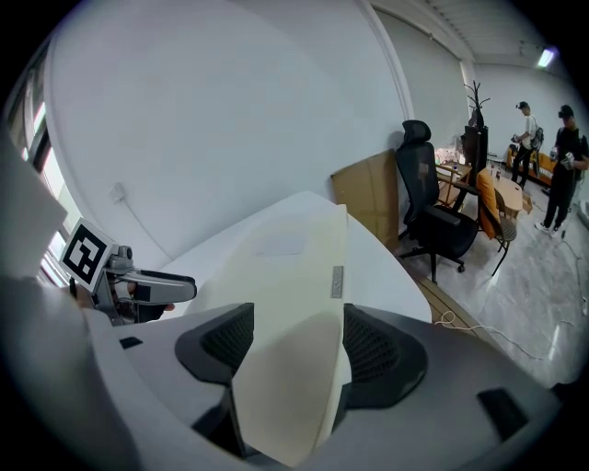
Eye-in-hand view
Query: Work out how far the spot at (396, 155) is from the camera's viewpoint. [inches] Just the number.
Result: 28.6
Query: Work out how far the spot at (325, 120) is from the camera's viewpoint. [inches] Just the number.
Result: 23.6
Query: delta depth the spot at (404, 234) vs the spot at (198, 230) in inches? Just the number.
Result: 22.2
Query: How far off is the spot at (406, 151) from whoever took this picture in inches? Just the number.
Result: 28.3
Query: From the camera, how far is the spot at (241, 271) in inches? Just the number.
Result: 6.5
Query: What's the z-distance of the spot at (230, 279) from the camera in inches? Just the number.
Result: 6.2
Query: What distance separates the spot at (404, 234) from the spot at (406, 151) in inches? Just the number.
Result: 32.4
